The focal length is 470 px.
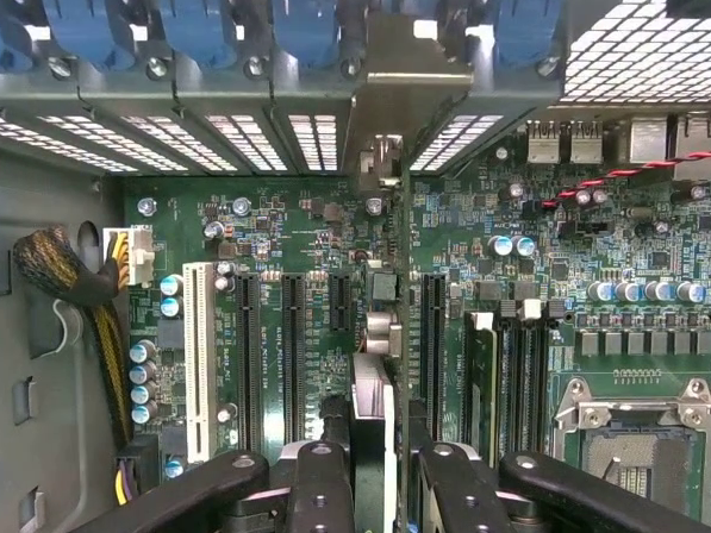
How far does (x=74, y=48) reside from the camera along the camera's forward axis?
3.45 inches

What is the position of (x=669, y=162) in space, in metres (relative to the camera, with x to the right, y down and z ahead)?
(0.109, -0.036, 0.164)

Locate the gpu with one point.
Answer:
(382, 332)

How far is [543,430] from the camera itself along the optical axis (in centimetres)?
21.2

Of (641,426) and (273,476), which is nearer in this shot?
(273,476)

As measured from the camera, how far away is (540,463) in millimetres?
102

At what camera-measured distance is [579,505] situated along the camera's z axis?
8.8 centimetres

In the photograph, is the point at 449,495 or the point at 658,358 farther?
the point at 658,358

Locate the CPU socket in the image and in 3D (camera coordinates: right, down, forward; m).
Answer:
(632, 445), at (0.127, 0.082, 0.214)

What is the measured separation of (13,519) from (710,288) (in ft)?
0.943

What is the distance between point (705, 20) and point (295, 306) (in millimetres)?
161

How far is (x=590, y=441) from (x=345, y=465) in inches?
6.20

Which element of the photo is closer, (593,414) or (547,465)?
(547,465)

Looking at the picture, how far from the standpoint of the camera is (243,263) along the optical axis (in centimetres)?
20.8

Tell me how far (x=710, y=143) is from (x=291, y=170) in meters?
0.164

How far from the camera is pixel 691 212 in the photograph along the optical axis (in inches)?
8.38

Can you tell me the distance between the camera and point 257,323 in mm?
208

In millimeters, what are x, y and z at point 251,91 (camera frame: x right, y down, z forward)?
(-22, -37, 100)

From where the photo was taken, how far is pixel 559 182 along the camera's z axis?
209 mm
